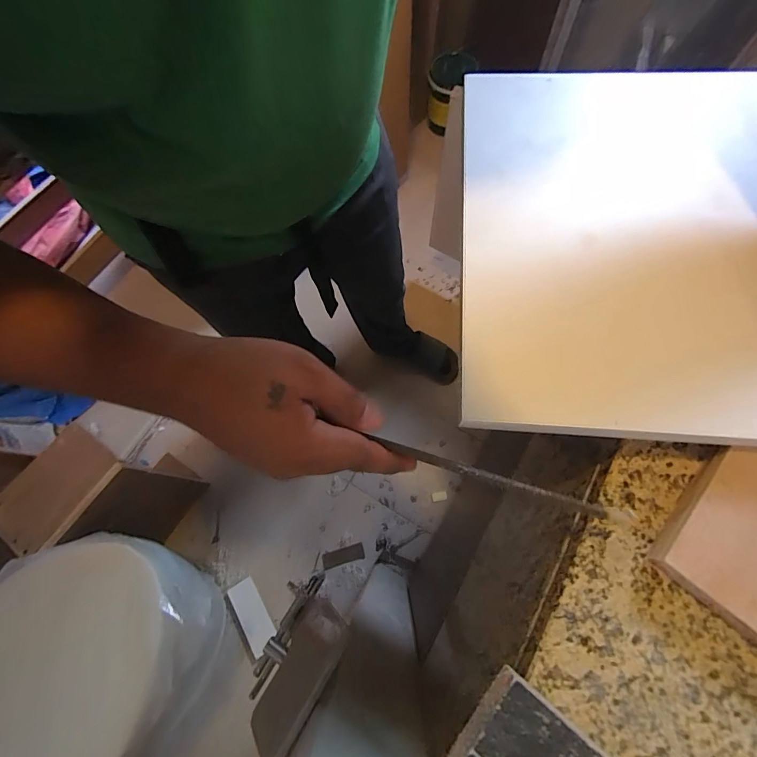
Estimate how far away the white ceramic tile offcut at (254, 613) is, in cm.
100.8
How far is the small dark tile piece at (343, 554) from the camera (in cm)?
105.5
